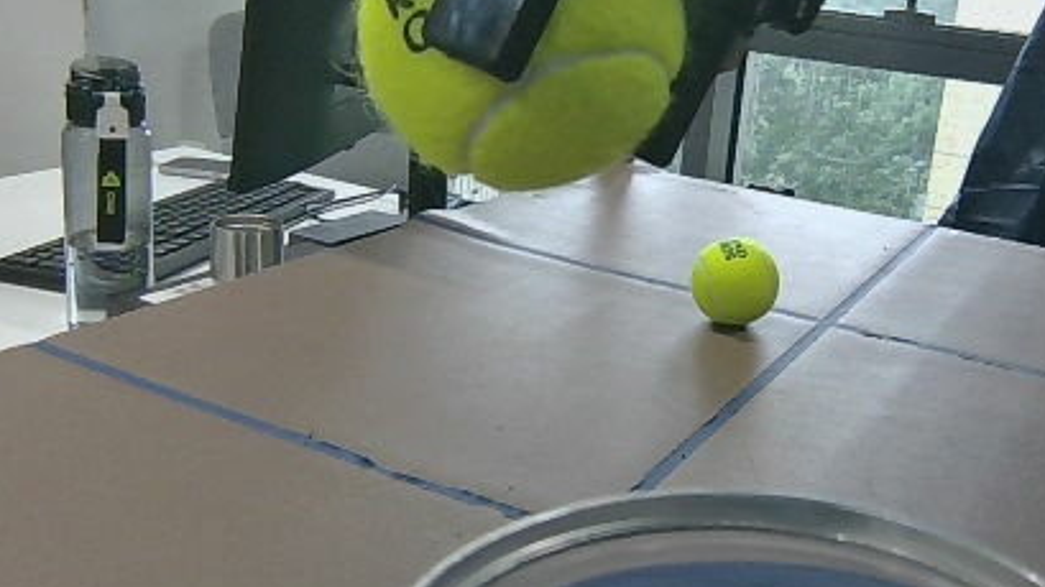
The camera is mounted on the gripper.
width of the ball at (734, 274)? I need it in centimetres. My estimate is 6.5cm.
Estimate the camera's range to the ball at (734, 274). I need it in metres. 0.879m.
